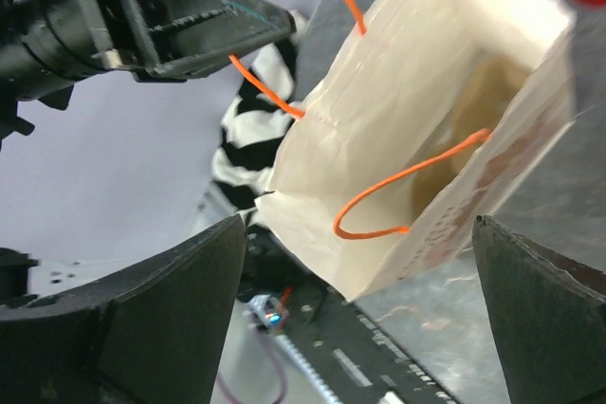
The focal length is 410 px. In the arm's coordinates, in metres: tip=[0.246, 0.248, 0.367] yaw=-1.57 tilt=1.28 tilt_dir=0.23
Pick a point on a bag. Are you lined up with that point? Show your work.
Bag: at (376, 128)
Spot straight below the gripper: (576, 278)
Error right in the picture ≈ -0.095 m
Error up in the picture ≈ 0.117 m
Picture right, in the arm's axes = (cos(yaw), sin(yaw)) = (cos(-1.57), sin(-1.57)) = (0.001, -1.000)
Picture up, in the arm's axes = (-sin(yaw), cos(yaw)) = (1.000, 0.001)
Move = error right × picture right + error up × picture up = -0.095 × (0.001, -1.000) + 0.117 × (1.000, 0.001) = (0.117, 0.095) m
Goal = tip + move = (0.246, 0.248) + (0.117, 0.095) = (0.363, 0.343) m
Distance to move = √(0.117² + 0.095²) = 0.151 m
Lined up (within 0.02 m)? 0.151 ≥ 0.02, so no
